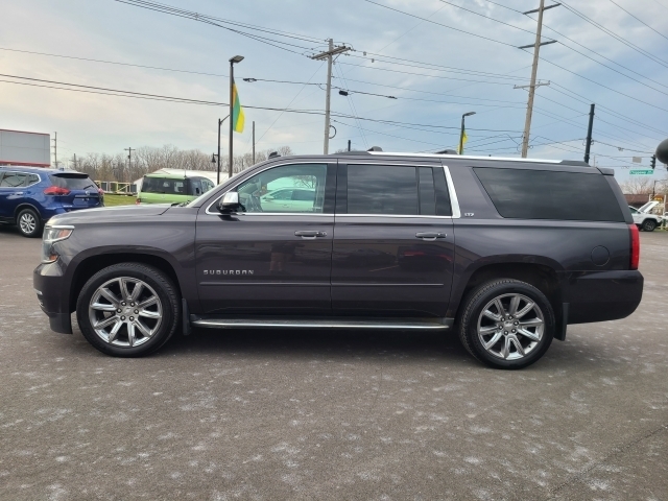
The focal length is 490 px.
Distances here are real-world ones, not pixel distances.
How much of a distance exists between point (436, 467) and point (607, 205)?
3.05 meters

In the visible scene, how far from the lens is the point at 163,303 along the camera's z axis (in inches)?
168

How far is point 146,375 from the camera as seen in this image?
155 inches

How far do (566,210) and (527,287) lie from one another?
0.81m

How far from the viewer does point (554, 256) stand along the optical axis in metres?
4.34

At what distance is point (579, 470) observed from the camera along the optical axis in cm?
278

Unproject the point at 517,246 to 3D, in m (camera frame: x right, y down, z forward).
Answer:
(1.61, -0.03, 4.34)

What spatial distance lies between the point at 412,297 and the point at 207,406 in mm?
1946

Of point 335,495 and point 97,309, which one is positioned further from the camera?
point 97,309

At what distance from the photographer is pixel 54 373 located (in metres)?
3.89

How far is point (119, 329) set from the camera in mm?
4312

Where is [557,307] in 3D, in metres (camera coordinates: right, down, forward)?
(2.04, 0.52, 4.50)

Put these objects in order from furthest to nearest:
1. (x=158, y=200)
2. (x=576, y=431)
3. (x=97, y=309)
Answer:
1. (x=158, y=200)
2. (x=97, y=309)
3. (x=576, y=431)

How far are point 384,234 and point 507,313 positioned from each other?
4.30ft

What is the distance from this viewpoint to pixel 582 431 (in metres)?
3.26

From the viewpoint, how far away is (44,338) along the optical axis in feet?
15.6

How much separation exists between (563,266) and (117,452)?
374 centimetres

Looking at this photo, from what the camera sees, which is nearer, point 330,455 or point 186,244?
point 330,455

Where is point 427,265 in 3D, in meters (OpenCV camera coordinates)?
(0.82, 0.13, 4.32)

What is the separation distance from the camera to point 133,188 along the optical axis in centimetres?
6369

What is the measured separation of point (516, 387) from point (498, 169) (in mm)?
1930

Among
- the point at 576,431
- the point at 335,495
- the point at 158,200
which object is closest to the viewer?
the point at 335,495

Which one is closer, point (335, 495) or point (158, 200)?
point (335, 495)
